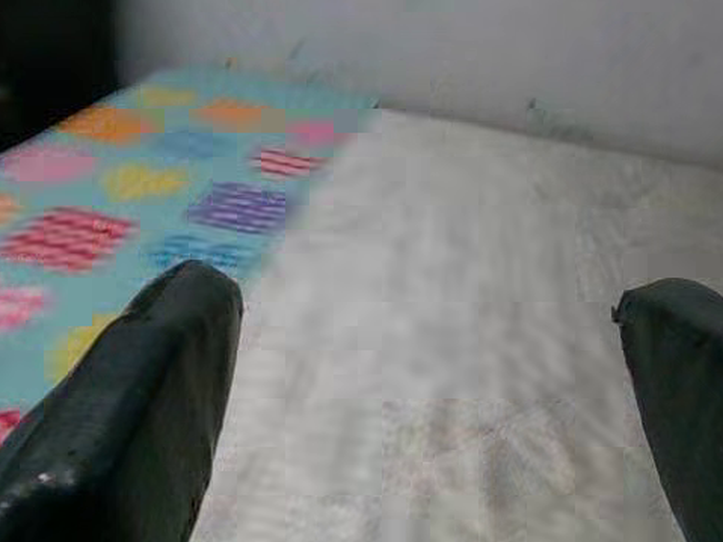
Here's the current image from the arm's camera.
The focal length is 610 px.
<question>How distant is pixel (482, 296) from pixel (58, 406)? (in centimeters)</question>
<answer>75.4 cm</answer>
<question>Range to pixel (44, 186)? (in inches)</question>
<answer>36.2 in</answer>
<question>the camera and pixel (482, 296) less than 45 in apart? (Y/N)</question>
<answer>Y</answer>
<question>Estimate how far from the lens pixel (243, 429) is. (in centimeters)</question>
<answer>57.6 cm</answer>
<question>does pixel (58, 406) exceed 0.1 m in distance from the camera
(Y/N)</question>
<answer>N</answer>
